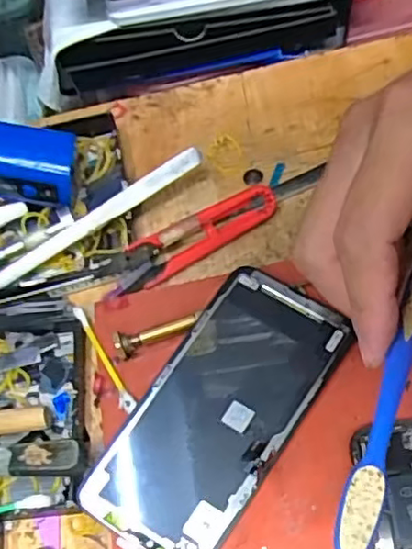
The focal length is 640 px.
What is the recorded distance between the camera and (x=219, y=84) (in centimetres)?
41.6

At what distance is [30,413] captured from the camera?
0.966ft

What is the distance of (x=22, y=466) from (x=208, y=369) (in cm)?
9.4

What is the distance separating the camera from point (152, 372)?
0.310 m

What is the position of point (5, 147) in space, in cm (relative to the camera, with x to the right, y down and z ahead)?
(-10.3, -6.2, 35.4)

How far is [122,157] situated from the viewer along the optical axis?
38.6 centimetres

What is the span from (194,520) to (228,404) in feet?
0.178

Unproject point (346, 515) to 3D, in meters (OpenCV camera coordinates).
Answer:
(0.044, 0.075, 0.187)

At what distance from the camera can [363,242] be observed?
211mm

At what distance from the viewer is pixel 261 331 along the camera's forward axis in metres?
0.302

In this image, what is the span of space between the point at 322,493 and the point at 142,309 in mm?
130

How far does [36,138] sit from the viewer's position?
0.359m

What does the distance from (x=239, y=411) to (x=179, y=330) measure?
2.12 inches

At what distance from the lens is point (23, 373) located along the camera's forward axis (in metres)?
0.321

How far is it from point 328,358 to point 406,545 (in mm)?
90

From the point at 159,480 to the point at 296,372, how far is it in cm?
8.0

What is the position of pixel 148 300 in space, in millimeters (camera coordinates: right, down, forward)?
(-29, 15, 333)

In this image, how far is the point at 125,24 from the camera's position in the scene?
1.380 feet
